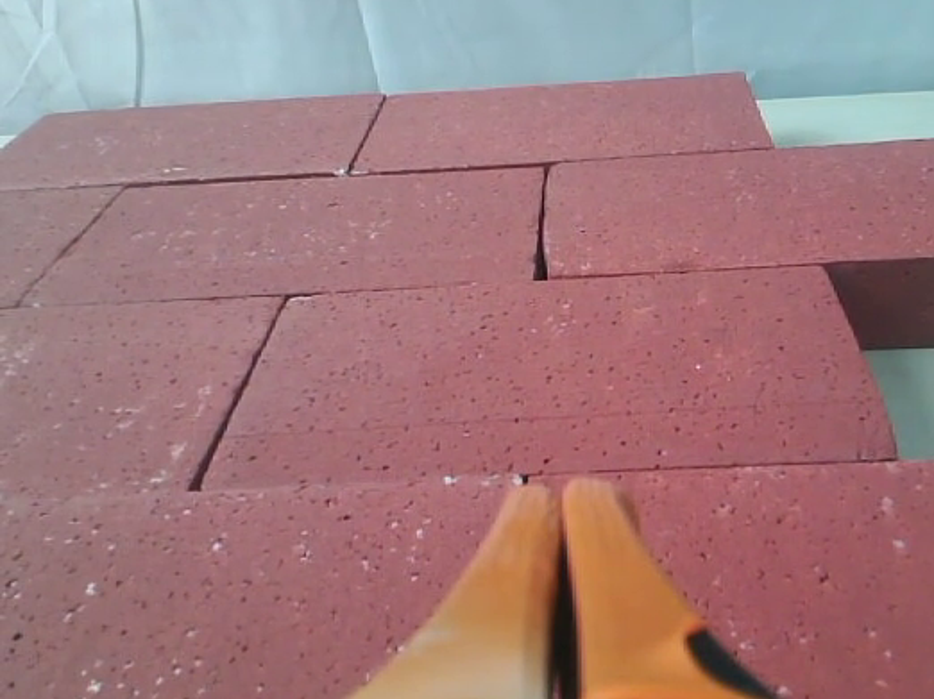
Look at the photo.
1. How far is the brick at [859, 621] displaced sideways from the gripper fingers? Reply in plain English.
About 8.1 centimeters right.
2. In the wrist-mounted camera's frame, is an up or a down shift needed to point at the brick at [859, 621]? Reply in plain English.
Down in the wrist-cam view.
3. how far till the fingertips are even with the brick at [859, 621]
Reply in plain English.
Around 9.6 centimeters forward.
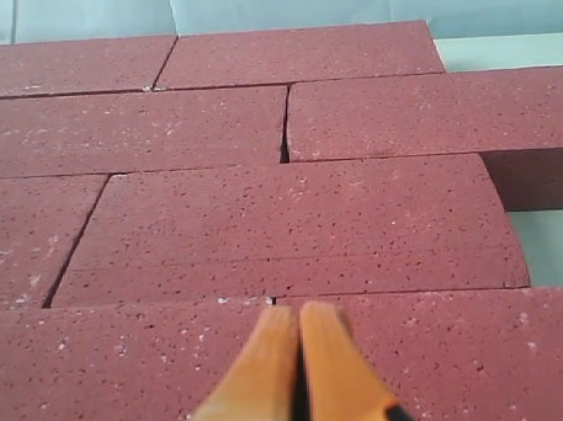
4. How far is the bricks at [283, 216] displaced sideways from the gripper fingers? Reply in plain English.
About 0.9 centimeters left.
5. how far till the fingertips are even with the bricks at [283, 216]
Reply in plain English.
Around 21.7 centimeters forward.
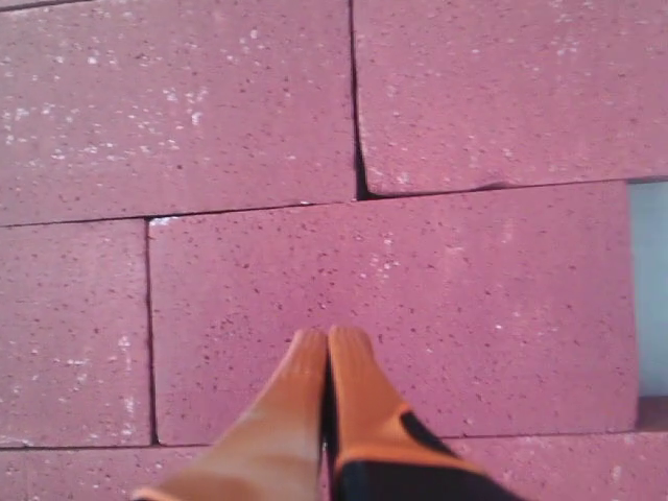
6. How far is the brick at [397, 313] displaced sideways from the gripper fingers? Reply in plain English.
About 3.4 centimeters right.
7. how far till the fingertips are even with the brick at [397, 313]
Reply in plain English.
Around 12.3 centimeters forward.
